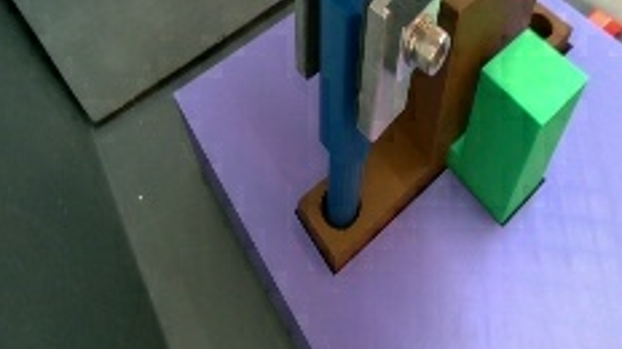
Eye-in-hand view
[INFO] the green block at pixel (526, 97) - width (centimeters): 4
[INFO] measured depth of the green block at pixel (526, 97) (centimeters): 16
